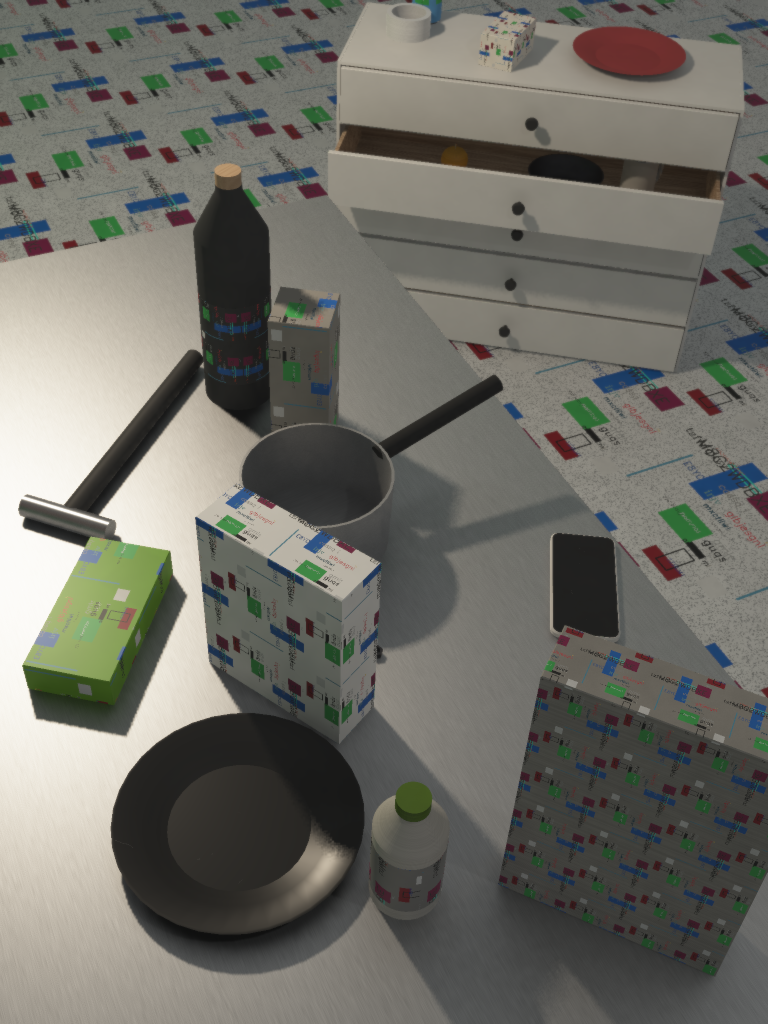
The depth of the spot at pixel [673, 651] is 1.30 metres.
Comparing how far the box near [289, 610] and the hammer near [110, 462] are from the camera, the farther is the hammer.
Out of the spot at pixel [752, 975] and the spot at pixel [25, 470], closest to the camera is the spot at pixel [752, 975].
